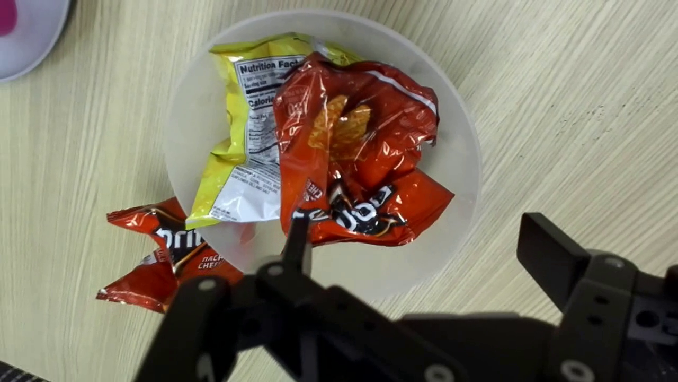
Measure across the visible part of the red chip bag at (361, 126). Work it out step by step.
True size ≈ 10.9 cm
Opposite edges: (357, 62), (369, 243)
Size in pixels = √((369 − 357)² + (243 − 62)²) = 181 px
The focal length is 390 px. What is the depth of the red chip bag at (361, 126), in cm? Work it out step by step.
Distance from the camera = focal length × true size / size in pixels = 390 × 10.9 / 181 = 23.5 cm
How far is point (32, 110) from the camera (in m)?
0.367
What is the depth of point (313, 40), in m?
0.234
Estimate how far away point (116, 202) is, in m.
0.403
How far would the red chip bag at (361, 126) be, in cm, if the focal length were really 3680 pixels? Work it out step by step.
Distance from the camera = focal length × true size / size in pixels = 3680 × 10.9 / 181 = 221.6 cm
